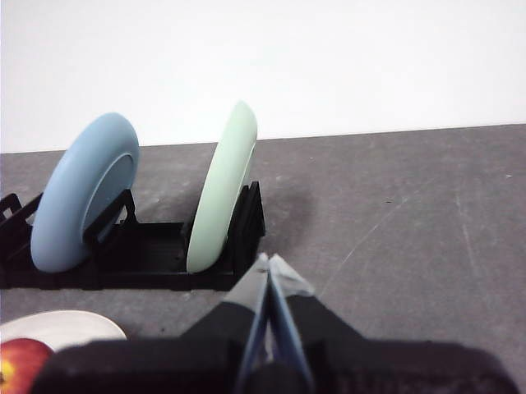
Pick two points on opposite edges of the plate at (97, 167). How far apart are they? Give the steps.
Actual size ≈ 18.1 cm
Opposite edges: (36, 266), (128, 121)
Apparent size = √((128 − 36)² + (266 − 121)²) = 172 px
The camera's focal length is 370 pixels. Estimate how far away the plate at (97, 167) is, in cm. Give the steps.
Distance from the camera = focal length × actual size ÷ apparent size = 370 × 18.1 ÷ 172 = 38.9 cm
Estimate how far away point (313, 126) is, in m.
0.788
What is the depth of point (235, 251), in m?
0.384
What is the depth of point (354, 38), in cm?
70.0
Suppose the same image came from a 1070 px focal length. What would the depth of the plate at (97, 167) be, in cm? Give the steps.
Distance from the camera = focal length × actual size ÷ apparent size = 1070 × 18.1 ÷ 172 = 112.6 cm
